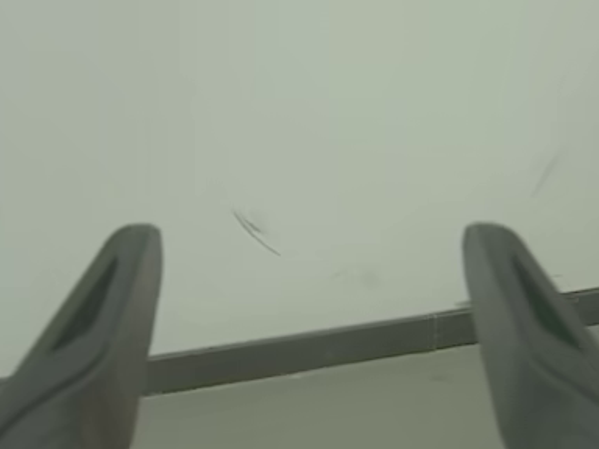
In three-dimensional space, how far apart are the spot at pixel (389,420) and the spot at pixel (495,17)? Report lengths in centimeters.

about 35 cm

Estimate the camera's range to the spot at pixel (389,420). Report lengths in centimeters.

about 68 cm

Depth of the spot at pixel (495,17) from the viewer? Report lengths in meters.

about 0.56 m

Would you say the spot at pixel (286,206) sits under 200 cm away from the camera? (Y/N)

Y

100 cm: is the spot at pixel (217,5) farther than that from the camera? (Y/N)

N

